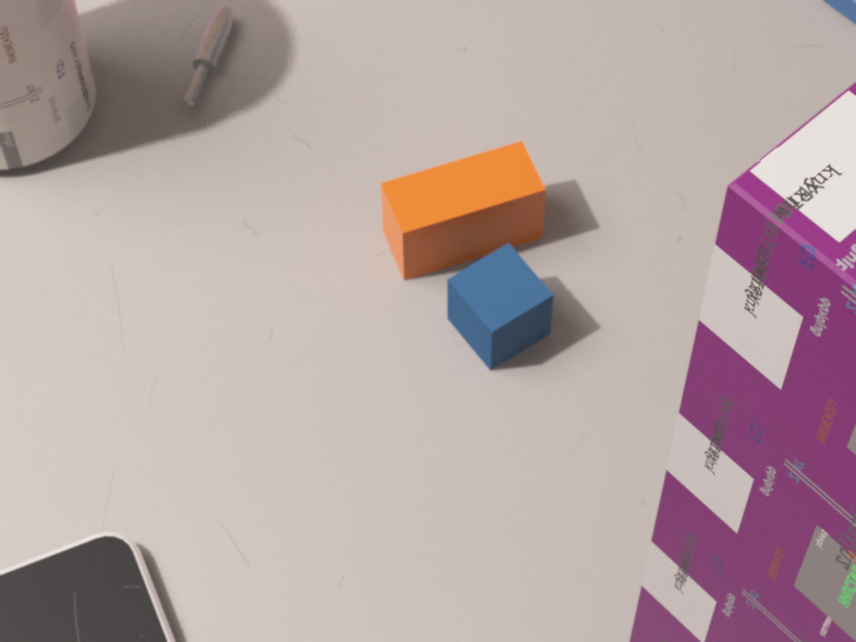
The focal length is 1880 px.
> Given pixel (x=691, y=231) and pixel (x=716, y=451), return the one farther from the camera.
pixel (x=691, y=231)
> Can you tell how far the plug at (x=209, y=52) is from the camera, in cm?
67.1 centimetres
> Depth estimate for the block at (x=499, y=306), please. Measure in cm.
59.5 centimetres
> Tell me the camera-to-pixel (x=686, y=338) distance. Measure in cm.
61.7 centimetres
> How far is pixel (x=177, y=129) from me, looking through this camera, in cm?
66.4 centimetres
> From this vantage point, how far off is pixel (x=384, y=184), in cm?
61.5 centimetres
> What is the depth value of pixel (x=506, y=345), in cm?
60.4 centimetres
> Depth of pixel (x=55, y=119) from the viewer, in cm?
63.9 centimetres
